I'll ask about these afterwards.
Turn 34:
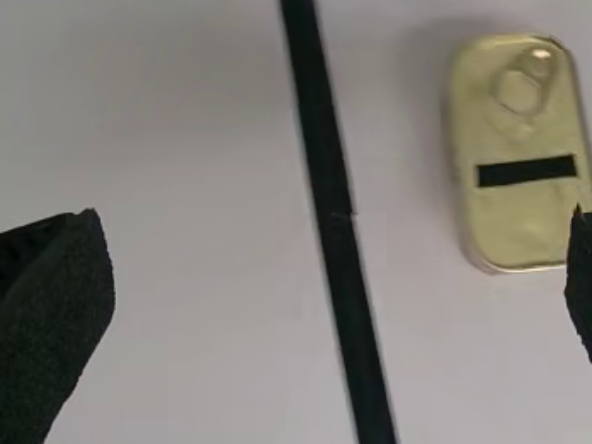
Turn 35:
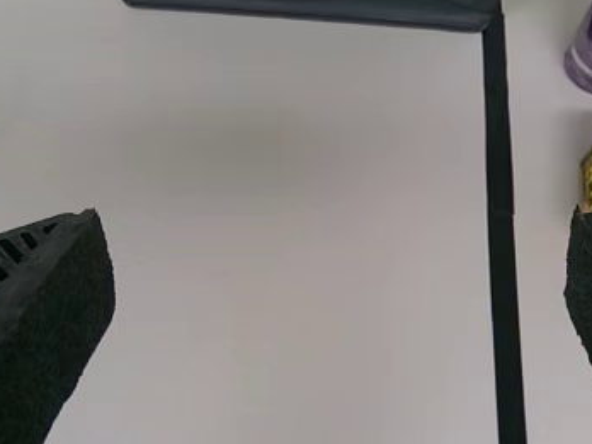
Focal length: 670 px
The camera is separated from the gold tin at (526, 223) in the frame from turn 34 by 26.9 cm.
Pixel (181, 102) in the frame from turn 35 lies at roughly 50.7 cm from the camera.
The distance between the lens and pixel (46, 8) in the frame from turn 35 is 54.5 cm.
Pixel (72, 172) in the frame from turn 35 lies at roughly 49.1 cm from the camera.
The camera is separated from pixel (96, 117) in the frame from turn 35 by 50.6 cm.
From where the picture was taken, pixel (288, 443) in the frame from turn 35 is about 41.5 cm away.
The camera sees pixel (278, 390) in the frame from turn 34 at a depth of 31.5 cm.
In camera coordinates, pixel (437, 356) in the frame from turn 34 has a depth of 30.7 cm.
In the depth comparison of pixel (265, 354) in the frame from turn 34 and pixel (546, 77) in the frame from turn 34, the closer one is pixel (546, 77) in the frame from turn 34.
